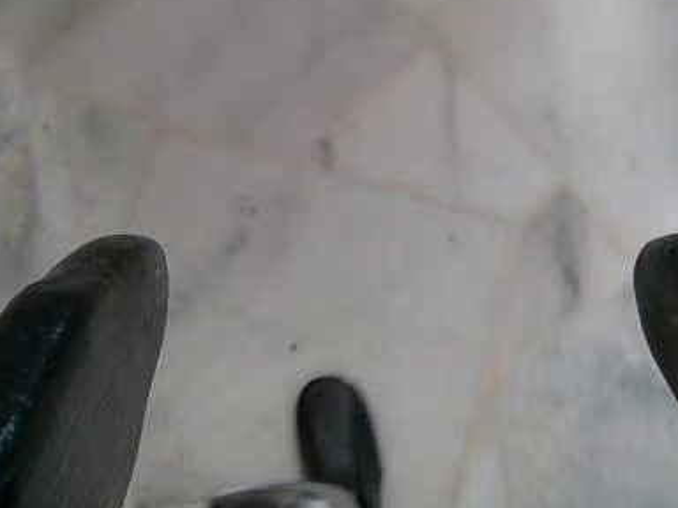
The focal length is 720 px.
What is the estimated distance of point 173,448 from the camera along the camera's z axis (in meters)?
0.694

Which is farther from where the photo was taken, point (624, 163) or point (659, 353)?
point (624, 163)

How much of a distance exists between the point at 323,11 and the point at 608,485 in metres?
0.541

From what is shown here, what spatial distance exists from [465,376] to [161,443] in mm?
294

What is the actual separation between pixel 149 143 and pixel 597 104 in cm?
46.1

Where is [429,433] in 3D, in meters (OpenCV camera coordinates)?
(0.079, 0.160, 0.666)

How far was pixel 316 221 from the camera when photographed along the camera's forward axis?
0.714 m

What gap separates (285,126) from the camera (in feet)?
2.430

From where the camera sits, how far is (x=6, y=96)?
798mm

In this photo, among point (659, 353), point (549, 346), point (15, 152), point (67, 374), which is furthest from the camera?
point (15, 152)

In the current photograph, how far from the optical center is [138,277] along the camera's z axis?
86mm

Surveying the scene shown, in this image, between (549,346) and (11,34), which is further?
(11,34)

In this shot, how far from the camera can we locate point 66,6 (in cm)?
81.2

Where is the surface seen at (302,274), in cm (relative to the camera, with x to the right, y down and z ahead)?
(-3.7, 1.9, 70.6)

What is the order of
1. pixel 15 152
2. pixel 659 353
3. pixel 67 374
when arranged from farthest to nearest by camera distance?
1. pixel 15 152
2. pixel 659 353
3. pixel 67 374

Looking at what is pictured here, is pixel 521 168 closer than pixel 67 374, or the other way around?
pixel 67 374

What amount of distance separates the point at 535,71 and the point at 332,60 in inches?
8.17

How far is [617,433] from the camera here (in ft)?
2.129

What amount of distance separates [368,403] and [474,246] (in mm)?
176

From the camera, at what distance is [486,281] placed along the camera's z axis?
682mm

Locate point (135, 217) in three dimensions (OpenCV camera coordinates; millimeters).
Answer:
(-214, -38, 740)

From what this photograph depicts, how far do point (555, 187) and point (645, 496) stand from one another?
0.280 m

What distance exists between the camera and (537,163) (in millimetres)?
708
